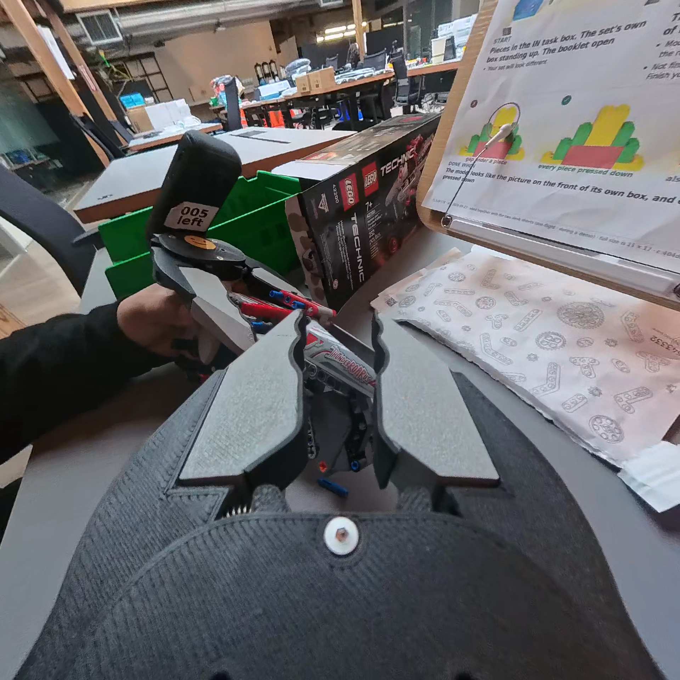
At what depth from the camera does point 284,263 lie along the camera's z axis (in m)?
0.43

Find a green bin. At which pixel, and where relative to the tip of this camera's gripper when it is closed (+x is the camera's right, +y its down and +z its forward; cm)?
[257, 228], offset (-10.7, -13.2, 22.0)

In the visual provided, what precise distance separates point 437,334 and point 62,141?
25.127ft

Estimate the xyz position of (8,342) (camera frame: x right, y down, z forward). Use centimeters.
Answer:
(-30.4, 0.2, 26.2)

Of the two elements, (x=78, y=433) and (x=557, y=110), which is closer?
(x=557, y=110)

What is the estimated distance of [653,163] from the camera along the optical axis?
0.654ft

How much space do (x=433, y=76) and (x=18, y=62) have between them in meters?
6.81

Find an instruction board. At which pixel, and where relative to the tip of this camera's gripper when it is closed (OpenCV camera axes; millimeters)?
(570, 129), offset (190, -159, 82)

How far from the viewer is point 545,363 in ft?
0.75

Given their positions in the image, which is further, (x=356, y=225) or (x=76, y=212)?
(x=76, y=212)

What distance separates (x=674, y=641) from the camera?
12.9 cm

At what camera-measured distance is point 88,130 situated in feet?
8.82

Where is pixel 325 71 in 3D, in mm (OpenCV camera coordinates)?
(-132, -2465, 2622)

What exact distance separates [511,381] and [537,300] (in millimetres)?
96

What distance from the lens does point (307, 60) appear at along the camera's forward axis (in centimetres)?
464.7

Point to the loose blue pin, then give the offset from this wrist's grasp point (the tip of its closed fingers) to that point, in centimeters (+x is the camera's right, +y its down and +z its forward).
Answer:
[333, 486], offset (-0.4, 11.5, 4.4)

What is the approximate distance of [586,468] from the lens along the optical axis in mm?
184

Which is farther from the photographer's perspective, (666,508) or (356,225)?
(356,225)

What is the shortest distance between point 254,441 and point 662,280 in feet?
0.88

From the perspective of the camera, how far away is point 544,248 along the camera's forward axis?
0.24 m
